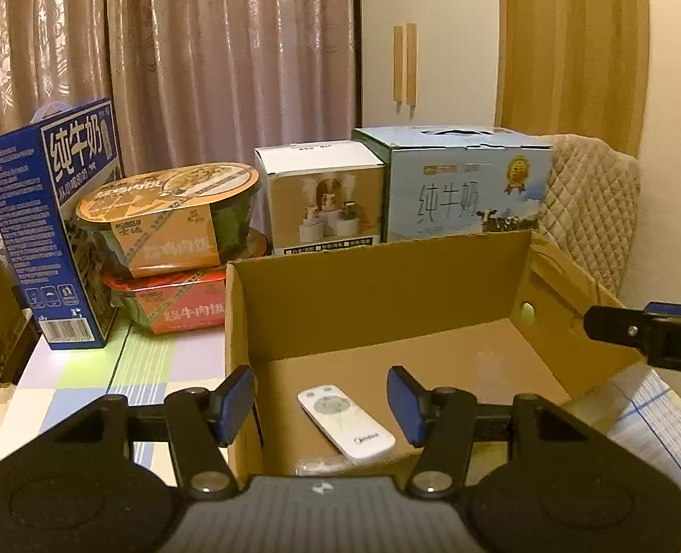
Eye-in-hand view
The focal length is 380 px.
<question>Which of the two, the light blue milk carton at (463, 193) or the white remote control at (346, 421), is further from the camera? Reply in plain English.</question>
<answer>Of the light blue milk carton at (463, 193) and the white remote control at (346, 421), the more remote from the camera is the light blue milk carton.</answer>
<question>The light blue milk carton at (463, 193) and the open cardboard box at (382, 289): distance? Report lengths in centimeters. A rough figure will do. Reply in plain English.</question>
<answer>The direct distance between the light blue milk carton at (463, 193) and the open cardboard box at (382, 289) works out to 18 centimeters.</answer>
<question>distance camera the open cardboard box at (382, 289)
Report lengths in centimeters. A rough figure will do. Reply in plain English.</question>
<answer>The range from the camera to the open cardboard box at (382, 289) is 38 centimeters.</answer>
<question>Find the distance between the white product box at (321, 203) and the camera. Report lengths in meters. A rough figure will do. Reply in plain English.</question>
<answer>From the viewpoint of this photo, the white product box at (321, 203) is 0.41 meters away.</answer>
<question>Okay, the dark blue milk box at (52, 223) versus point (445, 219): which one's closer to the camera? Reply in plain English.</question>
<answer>Of the two, the dark blue milk box at (52, 223) and point (445, 219), the one nearest the camera is the dark blue milk box at (52, 223).</answer>
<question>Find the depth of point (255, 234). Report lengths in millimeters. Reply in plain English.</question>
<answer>The z-distance from the camera to point (255, 234) is 442 millimeters.</answer>
